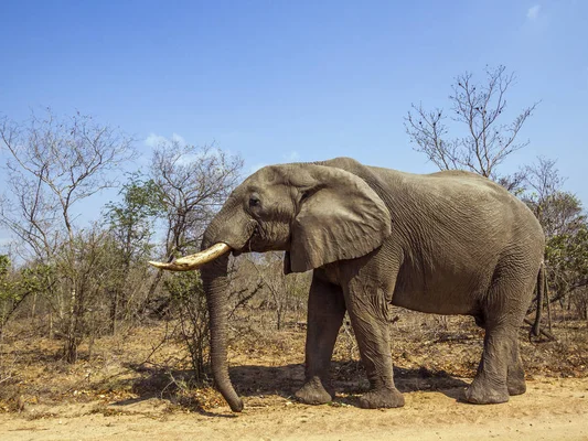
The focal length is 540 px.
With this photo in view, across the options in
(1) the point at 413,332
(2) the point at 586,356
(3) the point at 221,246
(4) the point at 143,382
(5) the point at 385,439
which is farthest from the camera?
(1) the point at 413,332

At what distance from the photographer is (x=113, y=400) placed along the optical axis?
7440 millimetres

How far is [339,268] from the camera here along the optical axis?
7.20 m

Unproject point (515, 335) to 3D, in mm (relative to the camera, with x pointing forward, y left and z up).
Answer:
(7549, -3055, -1589)

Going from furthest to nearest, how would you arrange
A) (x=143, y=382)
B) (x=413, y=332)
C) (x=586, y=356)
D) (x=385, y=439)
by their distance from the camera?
(x=413, y=332), (x=586, y=356), (x=143, y=382), (x=385, y=439)

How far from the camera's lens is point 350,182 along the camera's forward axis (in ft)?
23.5

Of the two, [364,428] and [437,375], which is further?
[437,375]

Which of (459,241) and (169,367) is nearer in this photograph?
(459,241)

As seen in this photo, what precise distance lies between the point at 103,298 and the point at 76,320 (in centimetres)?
102

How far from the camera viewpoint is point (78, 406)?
7.17m

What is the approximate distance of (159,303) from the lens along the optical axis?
14929 millimetres

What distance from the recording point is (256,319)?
589 inches

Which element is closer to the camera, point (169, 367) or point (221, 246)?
point (221, 246)

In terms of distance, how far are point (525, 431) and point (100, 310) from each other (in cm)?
769

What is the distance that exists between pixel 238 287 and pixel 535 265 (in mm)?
10963

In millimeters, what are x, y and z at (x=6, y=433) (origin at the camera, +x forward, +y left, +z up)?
(5993, 3190, -2365)

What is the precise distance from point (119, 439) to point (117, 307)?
22.0 ft

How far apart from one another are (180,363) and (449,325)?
6914mm

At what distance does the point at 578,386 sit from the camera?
7938 millimetres

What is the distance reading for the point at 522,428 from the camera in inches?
243

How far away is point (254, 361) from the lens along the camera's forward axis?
10007 millimetres

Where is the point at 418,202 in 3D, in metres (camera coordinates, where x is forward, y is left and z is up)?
(7.28, -1.66, 0.24)

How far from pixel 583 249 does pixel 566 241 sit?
42cm
